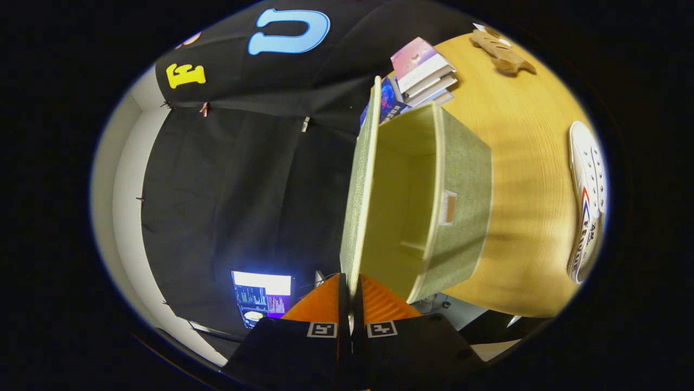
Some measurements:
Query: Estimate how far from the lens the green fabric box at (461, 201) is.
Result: It's roughly 18.3 cm from the lens.
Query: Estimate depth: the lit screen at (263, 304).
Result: Roughly 76.1 cm from the viewpoint.
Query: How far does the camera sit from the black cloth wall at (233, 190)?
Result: Maybe 84.8 cm.
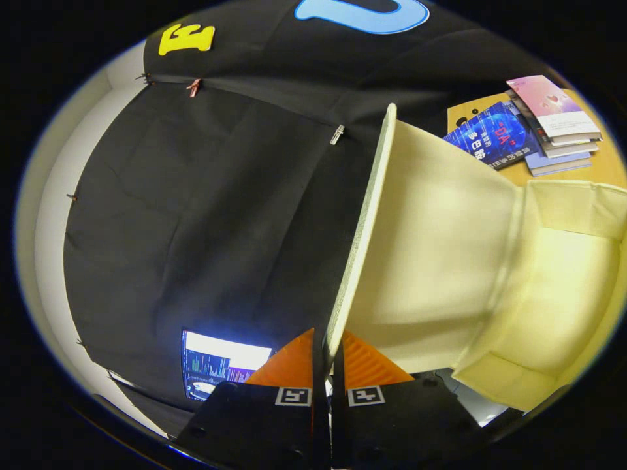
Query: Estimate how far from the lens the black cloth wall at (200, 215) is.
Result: It's roughly 71.6 cm from the lens.
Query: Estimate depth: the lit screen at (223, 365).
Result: Roughly 61.3 cm from the viewpoint.
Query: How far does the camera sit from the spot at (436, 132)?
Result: Maybe 69.8 cm.
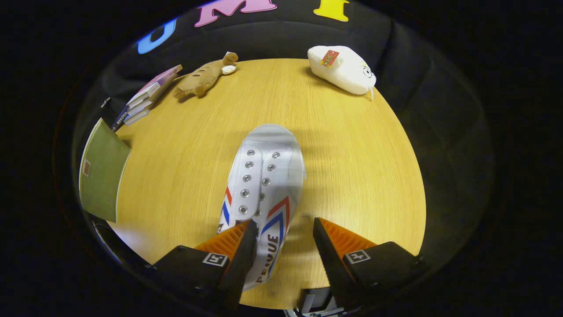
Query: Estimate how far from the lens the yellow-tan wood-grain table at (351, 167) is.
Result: It's roughly 20.2 cm from the lens.
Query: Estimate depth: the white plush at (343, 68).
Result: Roughly 21.5 cm from the viewpoint.
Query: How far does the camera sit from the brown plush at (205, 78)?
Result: Maybe 28.2 cm.
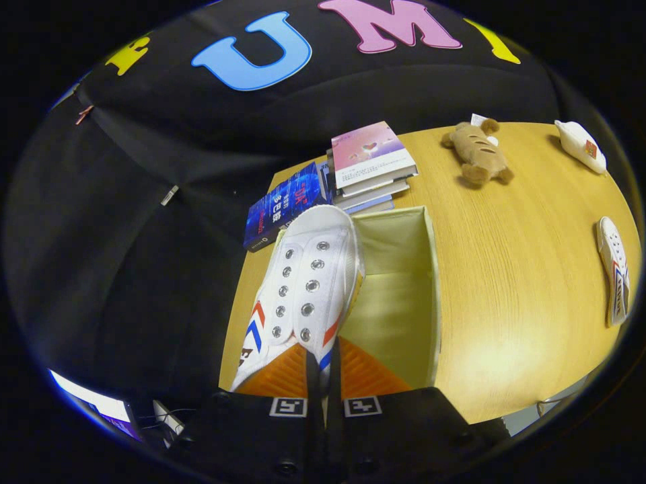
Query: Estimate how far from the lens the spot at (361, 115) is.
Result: It's roughly 58.7 cm from the lens.
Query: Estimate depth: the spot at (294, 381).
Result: Roughly 8.6 cm from the viewpoint.
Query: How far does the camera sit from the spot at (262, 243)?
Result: Maybe 56.1 cm.
